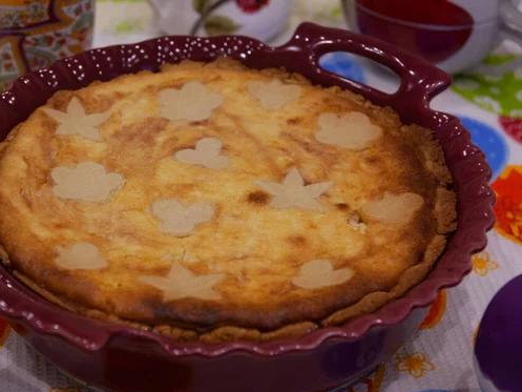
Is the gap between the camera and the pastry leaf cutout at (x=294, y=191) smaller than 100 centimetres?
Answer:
yes
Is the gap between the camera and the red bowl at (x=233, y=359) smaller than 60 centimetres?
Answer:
yes
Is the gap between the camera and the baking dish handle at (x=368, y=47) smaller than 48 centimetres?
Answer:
no
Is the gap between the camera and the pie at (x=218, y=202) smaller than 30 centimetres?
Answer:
no
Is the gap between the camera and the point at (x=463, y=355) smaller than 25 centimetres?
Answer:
no
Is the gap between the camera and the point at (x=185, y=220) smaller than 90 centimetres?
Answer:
yes
